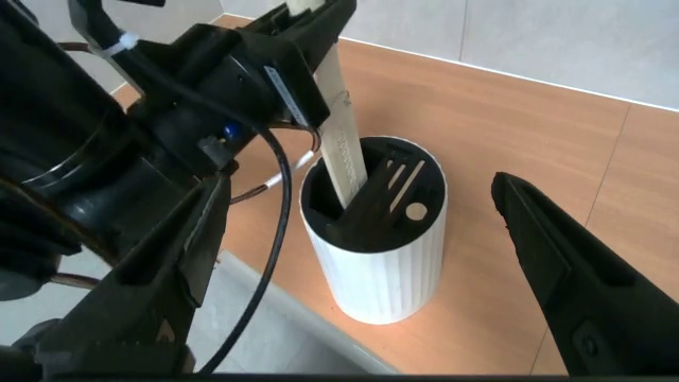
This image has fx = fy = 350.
Prompt: camera distance: the spot at column 281, row 354 less than the white ribbed holder near column 387, row 270?
Response: No

Prompt: Need depth of the spot at column 504, row 268 from the camera. Roughly is fine. Reply in plain English.
Response: Its depth is about 49 centimetres.

Prompt: Estimate how far from the lens the spot at column 33, row 109 is. Roughly is fine. Reply in plain English.
Response: Looks like 18 centimetres.

Prompt: I need to know: is the spot at column 23, row 323 over 200 centimetres from the camera?
Response: No

Prompt: So how far away from us is the spot at column 425, row 69 in this picture? Roughly is fine. Reply in plain English.
Response: About 81 centimetres.

Prompt: What is the depth value of the spot at column 398, row 207? Roughly is fine. Reply in plain English.
Response: That's 35 centimetres.

